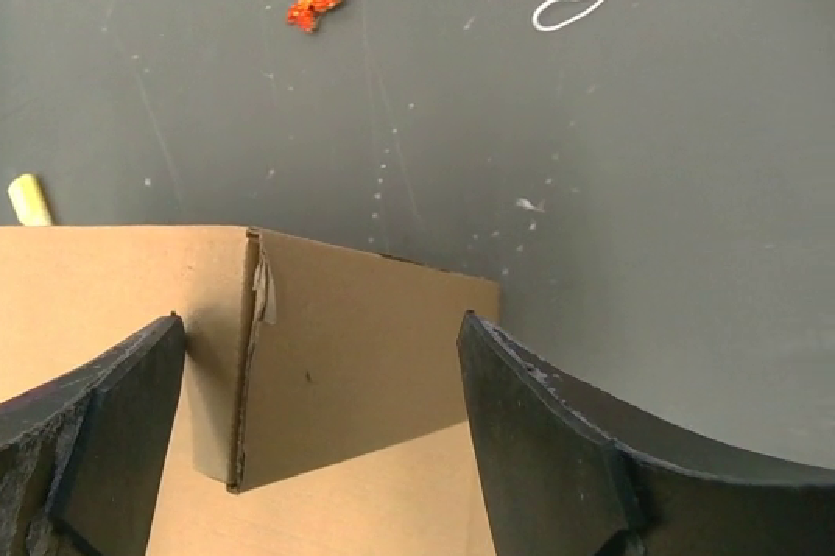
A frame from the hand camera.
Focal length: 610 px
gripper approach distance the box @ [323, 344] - 5 mm
